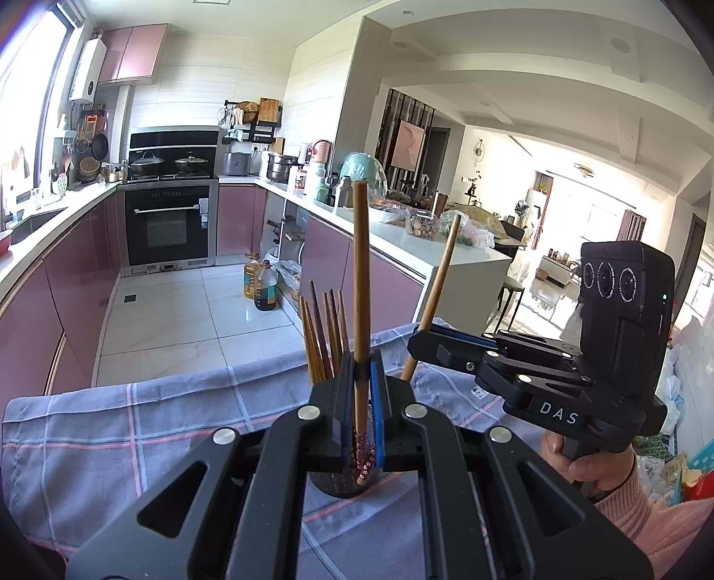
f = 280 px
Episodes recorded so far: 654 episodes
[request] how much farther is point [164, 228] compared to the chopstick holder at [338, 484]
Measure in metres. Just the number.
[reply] 1.52
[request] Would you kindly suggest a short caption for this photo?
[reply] Robotic grippers at work in a home kitchen
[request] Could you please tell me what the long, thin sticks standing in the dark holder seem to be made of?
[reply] They appear to be made of wood or bamboo.
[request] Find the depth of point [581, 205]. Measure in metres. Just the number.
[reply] 4.02
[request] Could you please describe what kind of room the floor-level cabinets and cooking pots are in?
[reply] They are in a bright home kitchen with a pale tiled floor.
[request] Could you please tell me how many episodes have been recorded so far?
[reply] So far, 654 episodes have been recorded.
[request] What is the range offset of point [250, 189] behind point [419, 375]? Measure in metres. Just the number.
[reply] 1.60
